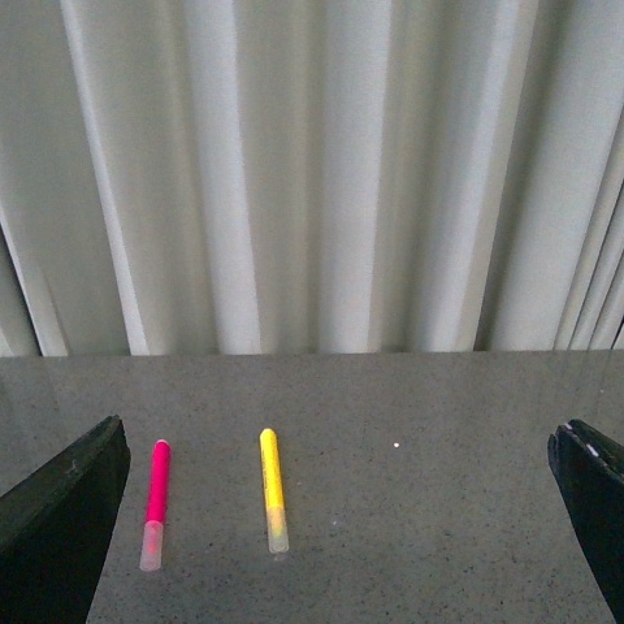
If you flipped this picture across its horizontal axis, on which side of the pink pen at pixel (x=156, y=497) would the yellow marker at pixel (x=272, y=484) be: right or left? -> Right.
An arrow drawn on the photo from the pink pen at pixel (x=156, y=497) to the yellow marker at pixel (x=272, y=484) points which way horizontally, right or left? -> Right.
